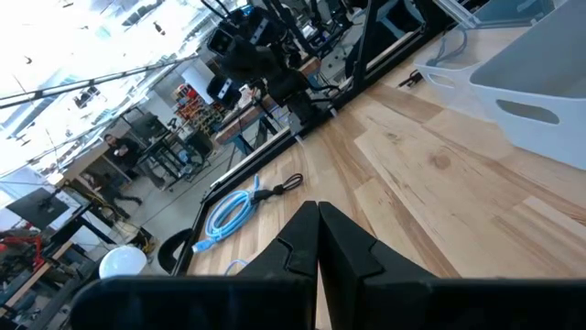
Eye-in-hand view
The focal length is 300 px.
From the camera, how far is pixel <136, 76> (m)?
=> 4.764 m
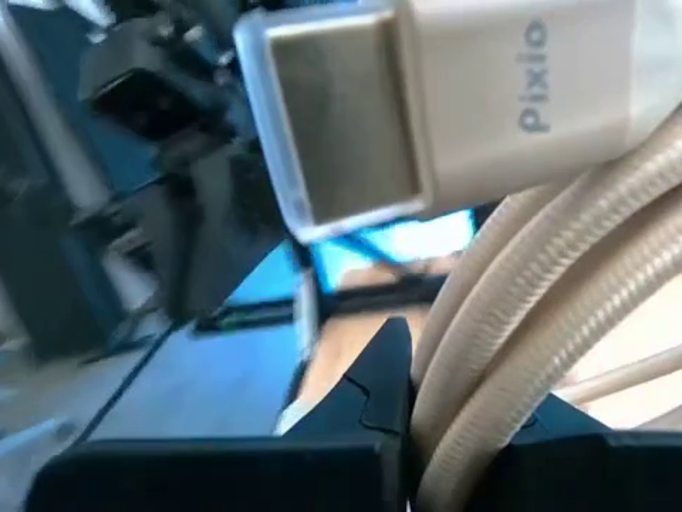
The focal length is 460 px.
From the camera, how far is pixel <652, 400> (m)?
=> 0.528 m
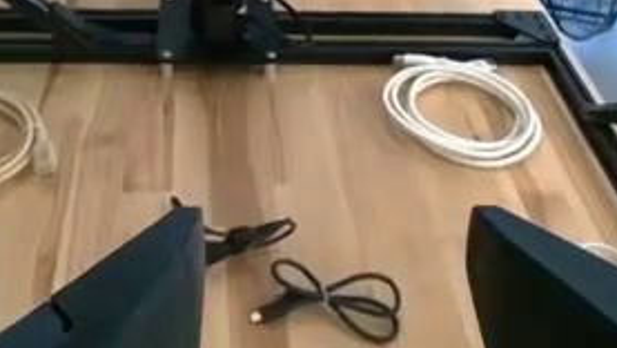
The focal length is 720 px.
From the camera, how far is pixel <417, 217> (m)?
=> 0.645 m
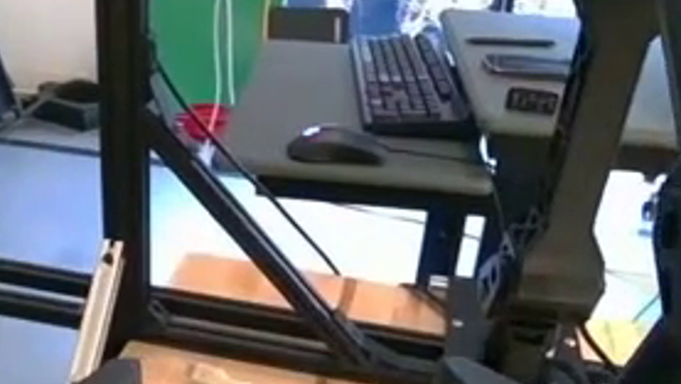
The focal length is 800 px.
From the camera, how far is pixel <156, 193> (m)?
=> 0.835 m
